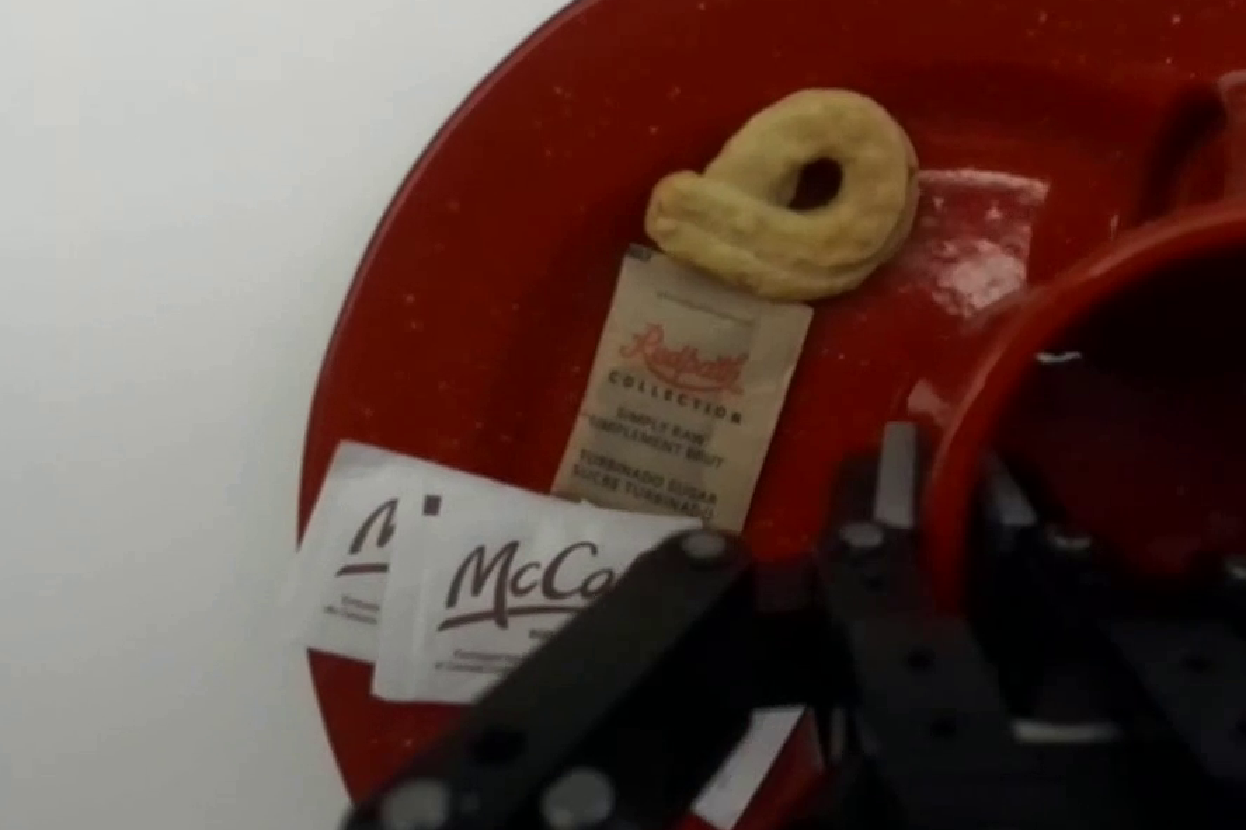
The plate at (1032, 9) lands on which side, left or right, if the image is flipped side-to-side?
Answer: left
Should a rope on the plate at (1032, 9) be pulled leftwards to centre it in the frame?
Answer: yes
